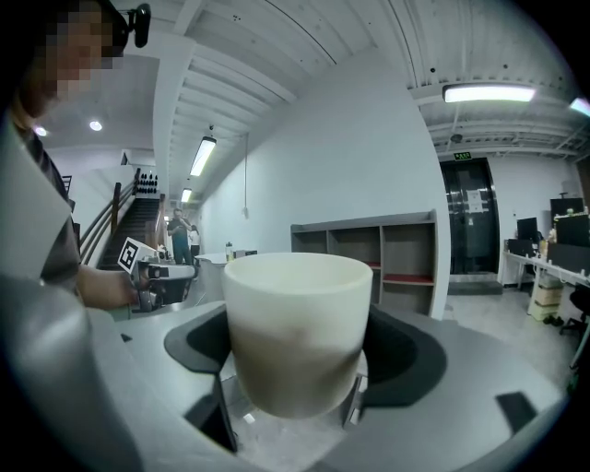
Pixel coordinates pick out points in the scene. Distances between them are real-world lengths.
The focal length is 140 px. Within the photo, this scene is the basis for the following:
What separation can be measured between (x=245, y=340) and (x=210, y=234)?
12.928 feet

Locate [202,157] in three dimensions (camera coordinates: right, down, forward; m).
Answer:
(-1.472, -1.223, 1.768)

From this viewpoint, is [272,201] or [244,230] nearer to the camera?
[272,201]

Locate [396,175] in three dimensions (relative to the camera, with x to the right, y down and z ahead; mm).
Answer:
(575, -342, 662)

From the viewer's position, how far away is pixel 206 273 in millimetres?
1609

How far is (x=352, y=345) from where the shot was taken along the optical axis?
0.223 ft

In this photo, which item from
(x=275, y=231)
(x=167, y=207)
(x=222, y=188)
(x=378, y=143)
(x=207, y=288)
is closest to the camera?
(x=378, y=143)

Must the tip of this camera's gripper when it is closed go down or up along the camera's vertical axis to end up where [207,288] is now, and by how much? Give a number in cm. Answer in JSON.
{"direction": "down", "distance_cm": 68.0}

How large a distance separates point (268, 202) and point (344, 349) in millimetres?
1525

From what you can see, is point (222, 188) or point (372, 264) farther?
point (222, 188)

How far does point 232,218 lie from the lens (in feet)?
7.196

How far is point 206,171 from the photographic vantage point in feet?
9.385

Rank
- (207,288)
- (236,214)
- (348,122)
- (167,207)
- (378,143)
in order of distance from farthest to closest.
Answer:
(167,207) → (236,214) → (207,288) → (348,122) → (378,143)

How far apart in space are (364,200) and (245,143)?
2063 millimetres

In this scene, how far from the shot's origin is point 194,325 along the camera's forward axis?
2.29 inches

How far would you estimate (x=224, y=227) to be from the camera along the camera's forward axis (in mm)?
2511

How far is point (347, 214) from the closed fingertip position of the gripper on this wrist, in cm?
88.0

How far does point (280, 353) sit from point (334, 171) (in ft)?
3.490

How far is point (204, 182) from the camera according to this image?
11.188ft

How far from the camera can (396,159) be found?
2.135 feet

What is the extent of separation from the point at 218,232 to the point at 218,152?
65.15 inches

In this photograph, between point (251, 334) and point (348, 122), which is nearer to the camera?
point (251, 334)

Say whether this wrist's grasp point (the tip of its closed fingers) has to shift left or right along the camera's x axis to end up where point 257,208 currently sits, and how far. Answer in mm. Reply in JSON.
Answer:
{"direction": "left", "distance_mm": 466}

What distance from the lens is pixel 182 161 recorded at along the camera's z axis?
87.29 inches

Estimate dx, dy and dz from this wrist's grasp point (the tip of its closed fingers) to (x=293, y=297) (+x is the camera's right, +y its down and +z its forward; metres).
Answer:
(0.006, -0.026, -0.049)

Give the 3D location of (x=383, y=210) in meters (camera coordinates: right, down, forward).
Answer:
(0.505, -0.144, 0.731)

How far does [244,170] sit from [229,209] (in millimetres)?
792
